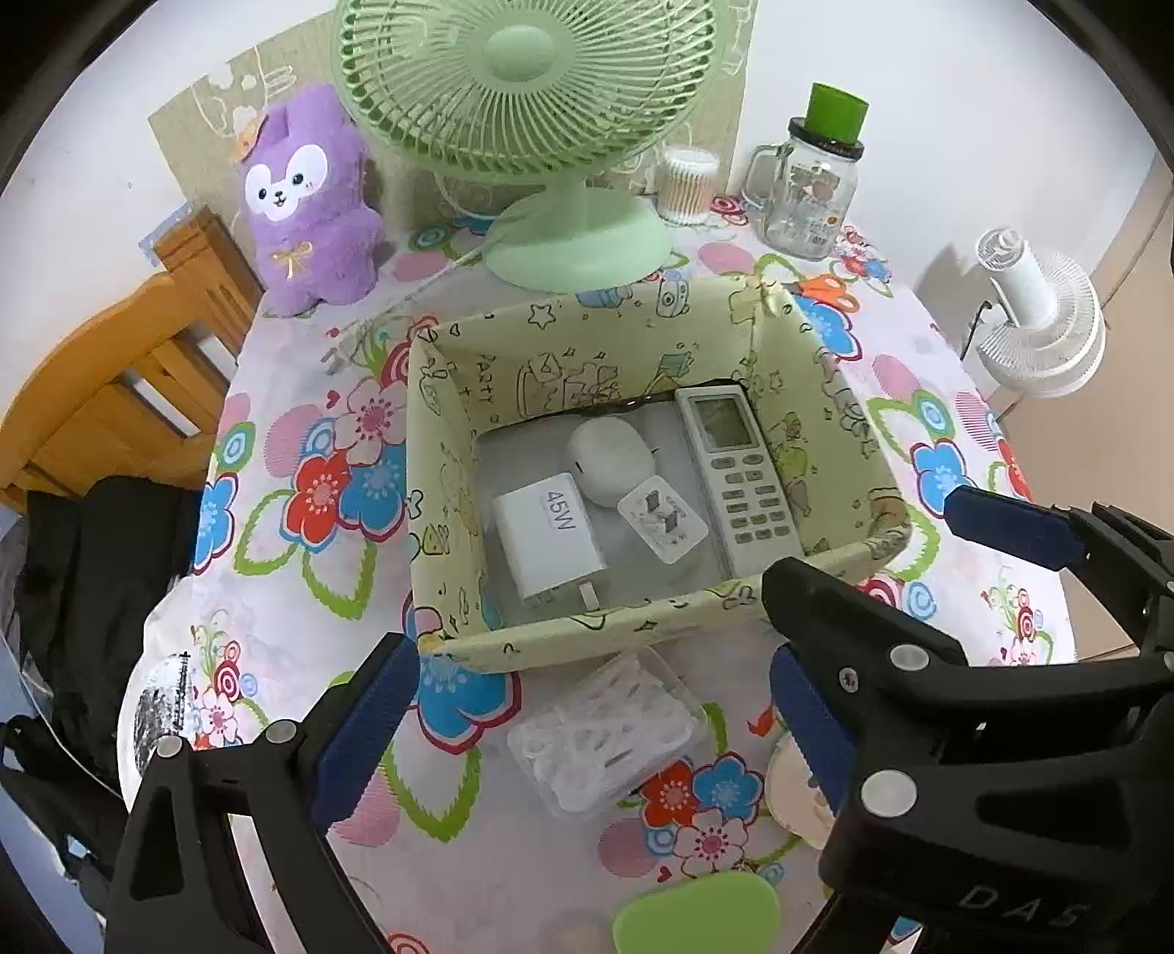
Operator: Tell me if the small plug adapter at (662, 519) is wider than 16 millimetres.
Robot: yes
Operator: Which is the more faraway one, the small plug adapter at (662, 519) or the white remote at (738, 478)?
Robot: Between the white remote at (738, 478) and the small plug adapter at (662, 519), the one that lies farther from the camera is the white remote.
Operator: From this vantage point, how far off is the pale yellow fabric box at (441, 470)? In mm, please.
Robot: The camera is separated from the pale yellow fabric box at (441, 470) by 183 millimetres.
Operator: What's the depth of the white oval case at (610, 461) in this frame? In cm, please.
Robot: From where the picture was taken, the white oval case at (610, 461) is about 24.4 centimetres away.
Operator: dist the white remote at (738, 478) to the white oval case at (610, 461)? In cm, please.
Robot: A string stretched from the white remote at (738, 478) to the white oval case at (610, 461) would measure 7.2 centimetres.
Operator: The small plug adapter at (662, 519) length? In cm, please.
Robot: The longest visible dimension of the small plug adapter at (662, 519) is 3.9 centimetres.
